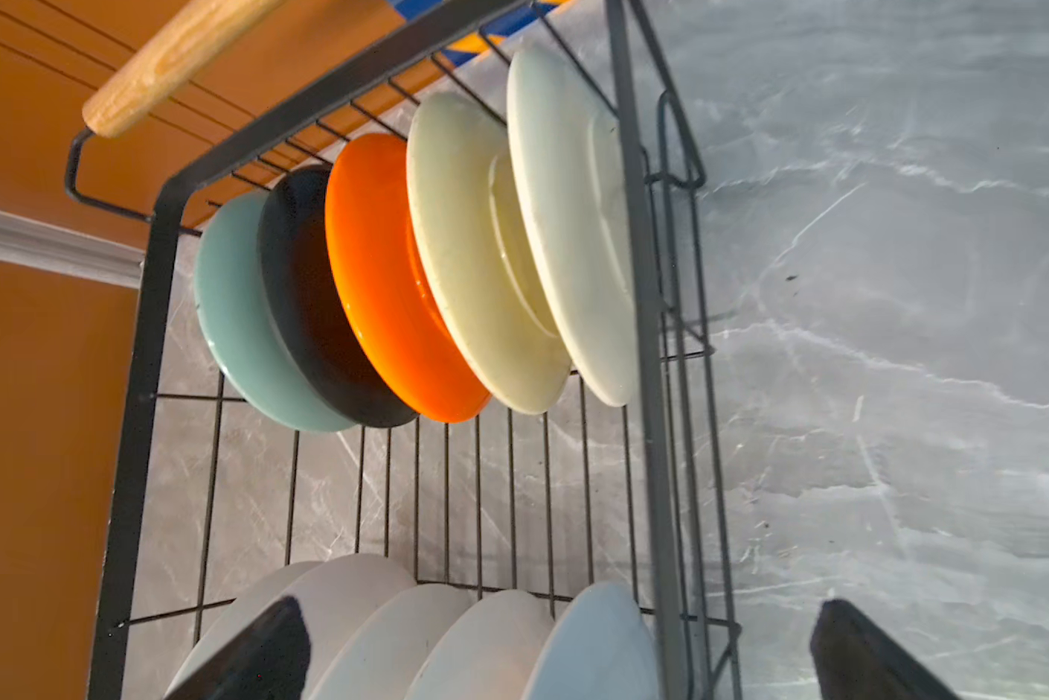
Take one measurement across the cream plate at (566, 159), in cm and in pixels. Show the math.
Real size ≈ 12.1 cm
Edge pixels: (552, 51), (595, 394)
Size in the image = √((595 − 552)² + (394 − 51)²) = 346 px
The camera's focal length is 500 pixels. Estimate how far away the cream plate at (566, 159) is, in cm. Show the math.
Distance = focal length × real size ÷ size in the image = 500 × 12.1 ÷ 346 = 17.5 cm
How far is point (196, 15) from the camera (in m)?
0.204
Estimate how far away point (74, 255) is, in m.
0.674
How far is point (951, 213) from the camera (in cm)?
23.0
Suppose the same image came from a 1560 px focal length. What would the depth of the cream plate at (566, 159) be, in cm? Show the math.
Distance = focal length × real size ÷ size in the image = 1560 × 12.1 ÷ 346 = 54.6 cm
